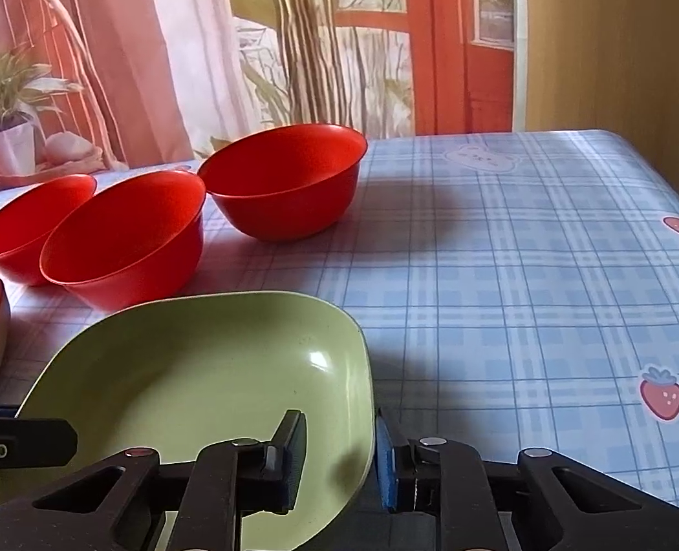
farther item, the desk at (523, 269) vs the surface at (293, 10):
The surface at (293, 10).
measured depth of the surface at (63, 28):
49.2 centimeters.
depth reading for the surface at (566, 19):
40.2 centimeters.
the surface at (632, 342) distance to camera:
21.5 centimeters.
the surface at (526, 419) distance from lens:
19.3 centimeters.
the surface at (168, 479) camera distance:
8.0 centimeters.
